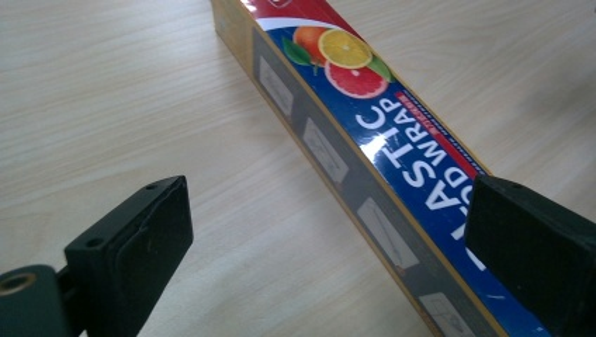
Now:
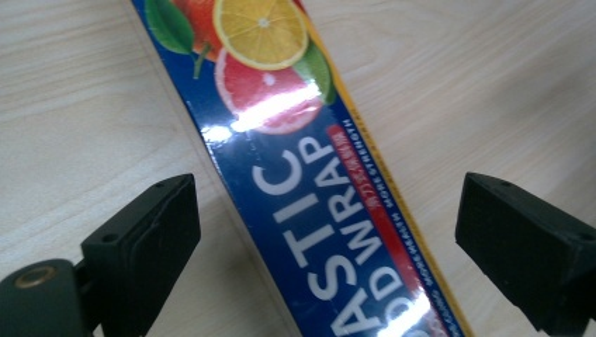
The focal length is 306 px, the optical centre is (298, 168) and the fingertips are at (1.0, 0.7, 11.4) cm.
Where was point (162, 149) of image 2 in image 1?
[277, 148]
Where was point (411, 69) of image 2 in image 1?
[438, 90]
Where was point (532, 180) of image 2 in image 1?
[562, 161]
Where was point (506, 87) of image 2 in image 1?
[517, 96]
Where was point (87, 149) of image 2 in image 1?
[231, 150]
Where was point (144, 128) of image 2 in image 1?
[265, 136]
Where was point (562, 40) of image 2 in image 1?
[555, 61]
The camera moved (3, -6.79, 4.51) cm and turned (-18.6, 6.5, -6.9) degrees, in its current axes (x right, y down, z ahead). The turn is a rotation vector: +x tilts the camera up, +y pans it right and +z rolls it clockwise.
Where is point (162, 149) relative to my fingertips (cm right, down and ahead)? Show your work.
Match in image 1: (277, 148)
Lens distortion: small
With the camera's turn undone = (277, 148) rotated by (18.6, -6.5, 6.9) degrees = (248, 36)
Shift in y = 36 - 149 = -113 px
Pixels from centre = 36 - 168 = -132 px
Depth = (focal length * move down - pixels from centre * move ahead) / shift = (306 * (-6.79) - (-132) * 4.51) / (-113) = (-2077.74 - (-595.32)) / (-113) = -1482.42 / (-113) = 13.1 cm
Right of the camera = (x - centre x) * depth / focal length = (162 - 298) * 13.1 / 306 = -5.8 cm
Down from the camera = (y - centre y) * depth / focal length = (149 - 168) * 13.1 / 306 = -0.8 cm
Offset = (right, down, depth) - fingertips = (-5.8, -0.8, 13.1) - (1.0, 0.7, 11.4) = (-6.8, -1.5, 1.7) cm
Between the fingers? no
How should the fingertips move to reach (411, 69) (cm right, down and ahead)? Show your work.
Match in image 1: (438, 90)
Lens distortion: small
With the camera's turn undone = (438, 90) rotated by (18.6, -6.5, 6.9) degrees = (429, -4)
Shift in y = -4 - 69 = -73 px
Pixels from centre = -4 - 168 = -172 px
Depth = (focal length * move down - pixels from centre * move ahead) / shift = (306 * (-6.79) - (-172) * 4.51) / (-73) = (-2077.74 - (-775.72)) / (-73) = -1302.02 / (-73) = 17.8 cm
Right of the camera = (x - centre x) * depth / focal length = (411 - 298) * 17.8 / 306 = 6.6 cm
Down from the camera = (y - centre y) * depth / focal length = (69 - 168) * 17.8 / 306 = -5.8 cm
Offset = (right, down, depth) - fingertips = (6.6, -5.8, 17.8) - (1.0, 0.7, 11.4) = (5.6, -6.5, 6.4) cm
Between the fingers? no
